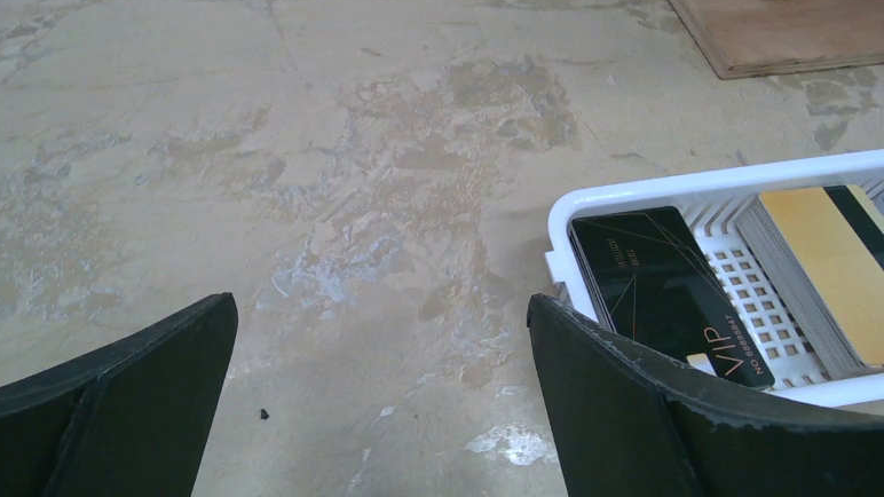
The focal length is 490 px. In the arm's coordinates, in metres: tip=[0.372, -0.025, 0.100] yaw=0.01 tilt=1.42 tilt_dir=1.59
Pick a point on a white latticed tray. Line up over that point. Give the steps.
White latticed tray: at (646, 188)
Spot straight below the gripper: (390, 385)
Gap right in the picture ≈ 0.120 m
Gap up in the picture ≈ 0.079 m
Picture right, in the arm's axes = (cos(yaw), sin(yaw)) = (cos(0.01), sin(0.01)) = (1.000, 0.010)
Picture up, in the arm's axes = (-sin(yaw), cos(yaw)) = (-0.010, 1.000)
Move = gap right * picture right + gap up * picture up = 0.120 * (1.000, 0.010) + 0.079 * (-0.010, 1.000) = (0.119, 0.080) m
Target = tip + move = (0.372, -0.025) + (0.119, 0.080) = (0.491, 0.055) m
Length of the move = sqrt(0.119^2 + 0.080^2) = 0.143 m
Lined up before moving (within 0.02 m)? 0.143 >= 0.02, so no
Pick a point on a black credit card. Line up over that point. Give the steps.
Black credit card: at (658, 284)
Spot straight below the gripper: (390, 385)
Gap right in the picture ≈ 0.115 m
Gap up in the picture ≈ 0.033 m
Picture right, in the arm's axes = (cos(yaw), sin(yaw)) = (cos(0.01), sin(0.01)) = (1.000, 0.010)
Picture up, in the arm's axes = (-sin(yaw), cos(yaw)) = (-0.010, 1.000)
Move = gap right * picture right + gap up * picture up = 0.115 * (1.000, 0.010) + 0.033 * (-0.010, 1.000) = (0.115, 0.034) m
Target = tip + move = (0.372, -0.025) + (0.115, 0.034) = (0.487, 0.009) m
Length of the move = sqrt(0.115^2 + 0.034^2) = 0.120 m
Lined up before moving (within 0.02 m)? 0.120 >= 0.02, so no
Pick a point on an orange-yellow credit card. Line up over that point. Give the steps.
Orange-yellow credit card: at (818, 250)
Spot straight below the gripper: (390, 385)
Gap right in the picture ≈ 0.195 m
Gap up in the picture ≈ 0.051 m
Picture right, in the arm's axes = (cos(yaw), sin(yaw)) = (cos(0.01), sin(0.01)) = (1.000, 0.010)
Picture up, in the arm's axes = (-sin(yaw), cos(yaw)) = (-0.010, 1.000)
Move = gap right * picture right + gap up * picture up = 0.195 * (1.000, 0.010) + 0.051 * (-0.010, 1.000) = (0.194, 0.053) m
Target = tip + move = (0.372, -0.025) + (0.194, 0.053) = (0.566, 0.028) m
Length of the move = sqrt(0.194^2 + 0.053^2) = 0.201 m
Lined up before moving (within 0.02 m)? 0.201 >= 0.02, so no
